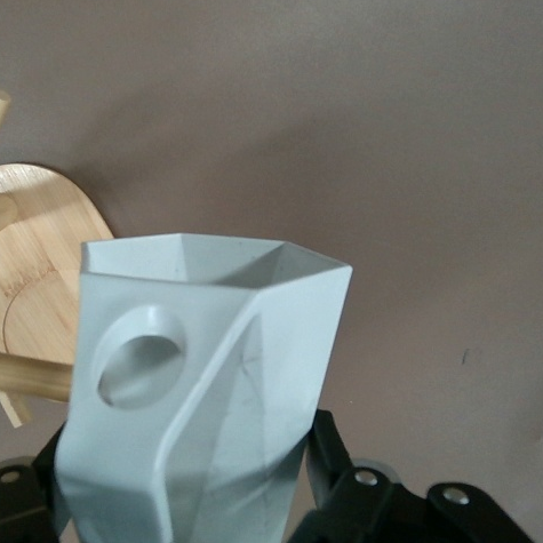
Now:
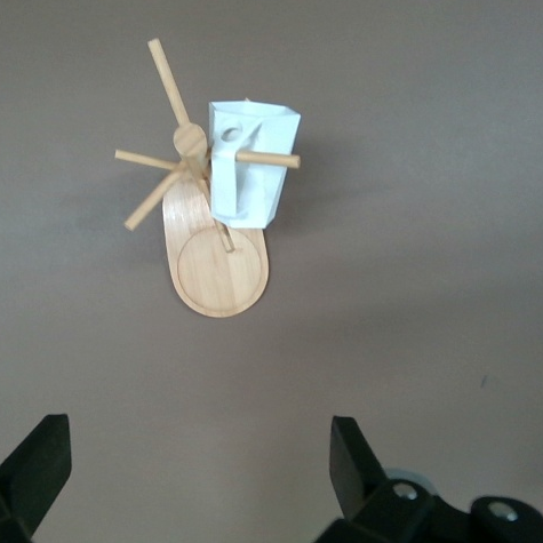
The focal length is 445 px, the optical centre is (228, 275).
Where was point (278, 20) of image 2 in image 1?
out of view
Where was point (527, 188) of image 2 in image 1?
[495, 88]
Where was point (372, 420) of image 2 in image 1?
hidden
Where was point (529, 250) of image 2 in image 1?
[504, 178]
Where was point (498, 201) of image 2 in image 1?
[460, 118]
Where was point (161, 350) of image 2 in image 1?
hidden
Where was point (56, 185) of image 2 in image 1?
out of view
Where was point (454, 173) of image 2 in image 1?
[394, 89]
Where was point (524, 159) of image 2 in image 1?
[487, 44]
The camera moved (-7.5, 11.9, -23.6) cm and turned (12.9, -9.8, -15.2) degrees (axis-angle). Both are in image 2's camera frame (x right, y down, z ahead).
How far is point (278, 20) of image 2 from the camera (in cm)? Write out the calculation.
Same point in image 1: out of view, so can't triangulate
Depth by eye ≈ 60.4 cm
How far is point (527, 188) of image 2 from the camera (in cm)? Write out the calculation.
Same point in image 1: (495, 88)
Lens distortion: small
Without the rotation = (495, 88) rotated by (-12.9, 9.8, 15.2) degrees = (624, 271)
Parallax in x = 624 − 527 = 97 px
Pixels from centre = 624 − 228 = 396 px
Depth = (focal length × move right − pixels from centre × move ahead) / parallax = (445 × (-7.5) − 396 × (-23.6)) / 97 = (-3337.5 − (-9345.6)) / 97 = 6008.1 / 97 = 61.9 cm
